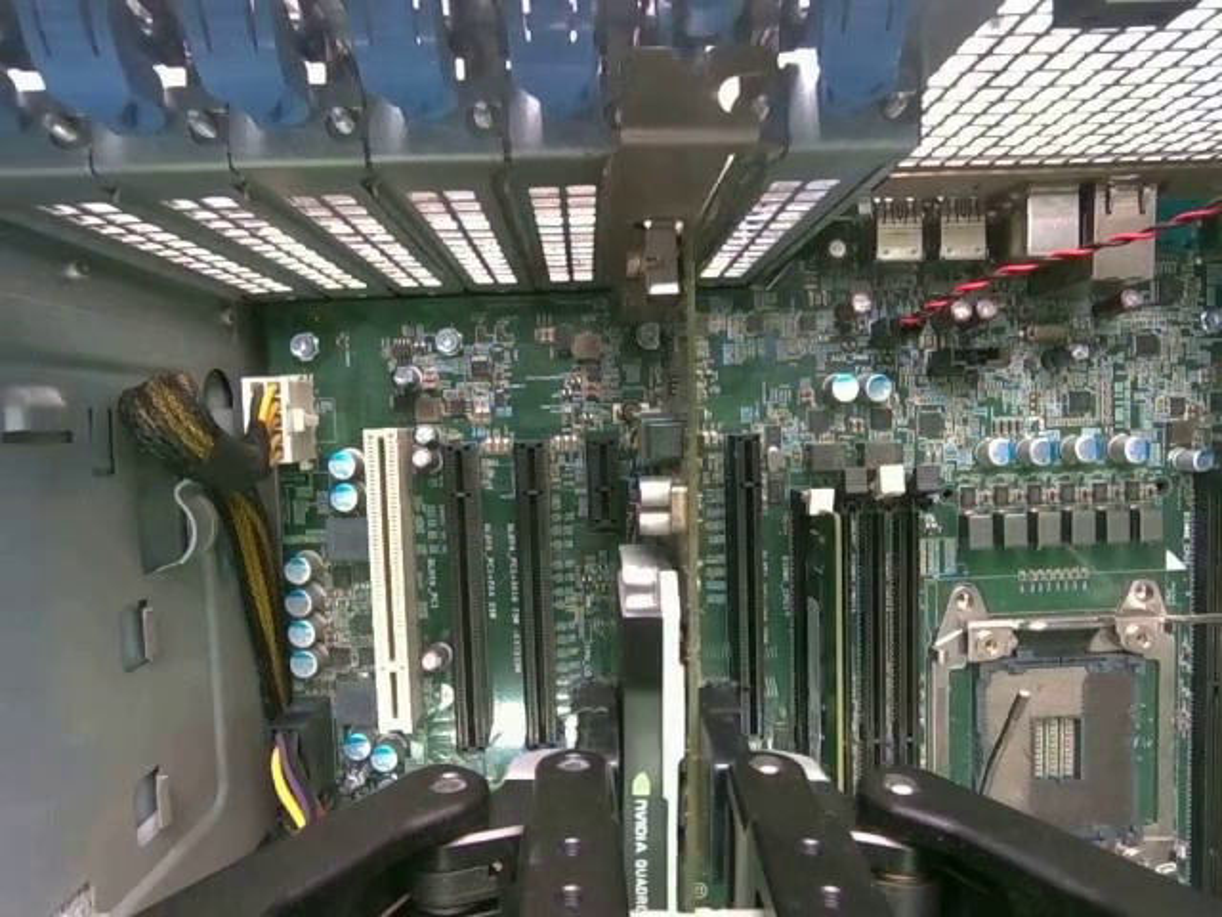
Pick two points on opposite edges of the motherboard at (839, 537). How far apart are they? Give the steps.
Real size ~ 27.9 cm
Edges: (280, 505), (1199, 558)
Size in pixels = sqrt((1199 - 280)**2 + (558 - 505)**2) = 921 px
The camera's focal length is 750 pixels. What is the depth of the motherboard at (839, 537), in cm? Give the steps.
Distance = focal length * real size / size in pixels = 750 * 27.9 / 921 = 22.7 cm
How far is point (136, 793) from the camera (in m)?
0.160
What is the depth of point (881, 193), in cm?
19.8
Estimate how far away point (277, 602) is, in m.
0.214
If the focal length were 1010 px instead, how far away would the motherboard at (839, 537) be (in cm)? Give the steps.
Distance = focal length * real size / size in pixels = 1010 * 27.9 / 921 = 30.6 cm
